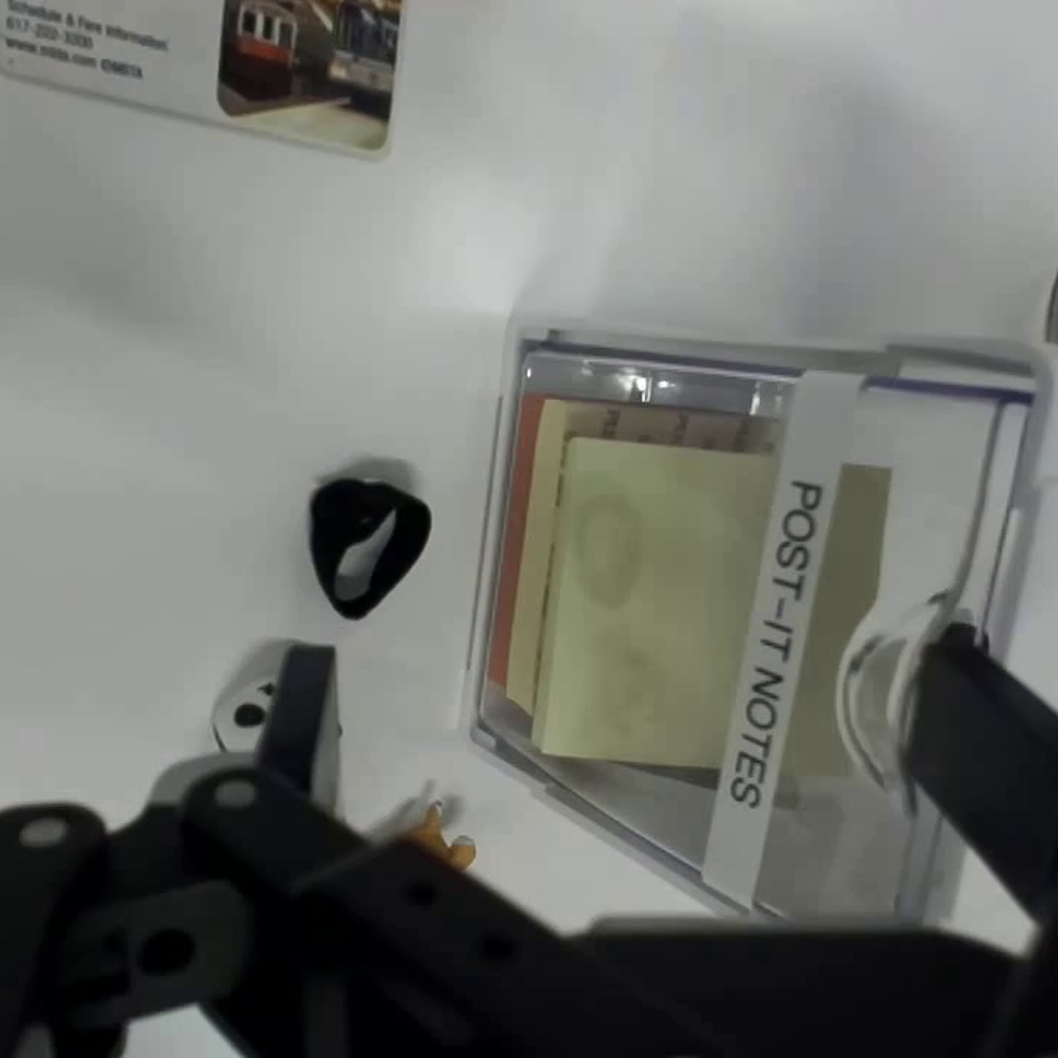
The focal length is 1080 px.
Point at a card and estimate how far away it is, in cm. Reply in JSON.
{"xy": [278, 68], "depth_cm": 22.2}
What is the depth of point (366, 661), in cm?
26.9
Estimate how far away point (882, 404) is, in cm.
17.4
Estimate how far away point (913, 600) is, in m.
0.170
